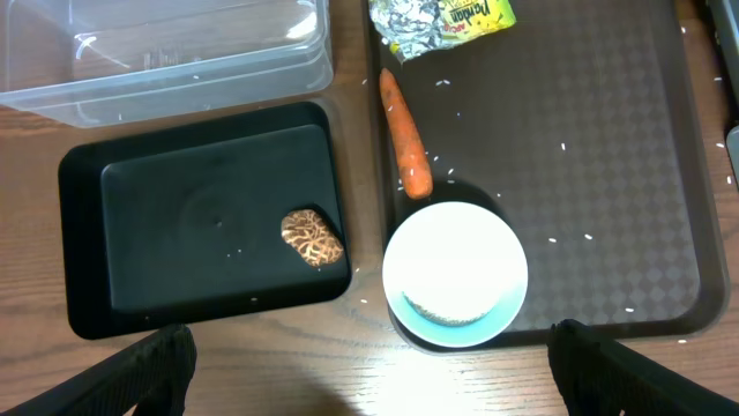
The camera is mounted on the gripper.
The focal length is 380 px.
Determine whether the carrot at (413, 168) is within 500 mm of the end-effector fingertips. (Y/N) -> Y
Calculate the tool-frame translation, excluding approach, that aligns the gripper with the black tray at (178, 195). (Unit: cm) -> 20.1 cm to the left, 8.7 cm down
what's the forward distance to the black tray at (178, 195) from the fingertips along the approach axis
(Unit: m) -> Approx. 0.283 m
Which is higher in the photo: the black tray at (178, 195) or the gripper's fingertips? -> The black tray at (178, 195)
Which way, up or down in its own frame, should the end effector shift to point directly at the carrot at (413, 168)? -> Down
